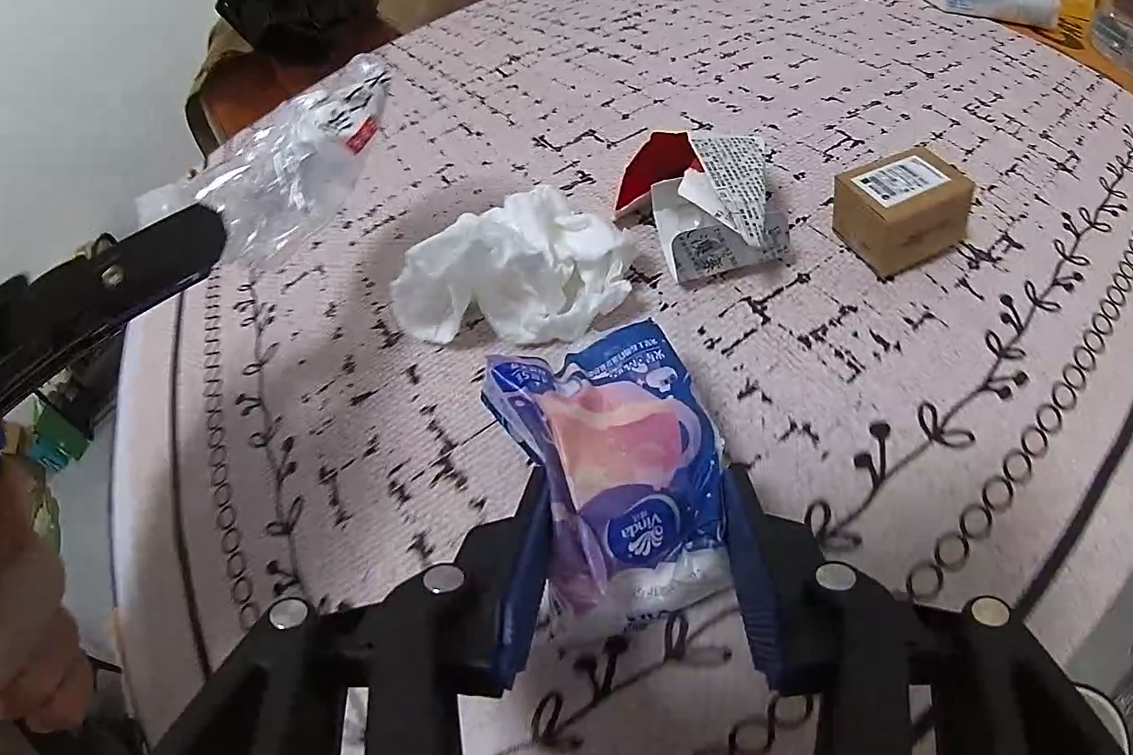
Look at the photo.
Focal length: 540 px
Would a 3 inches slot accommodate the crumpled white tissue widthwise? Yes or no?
Yes.
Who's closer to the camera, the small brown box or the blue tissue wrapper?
The blue tissue wrapper.
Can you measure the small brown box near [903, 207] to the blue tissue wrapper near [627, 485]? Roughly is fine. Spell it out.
Five inches.
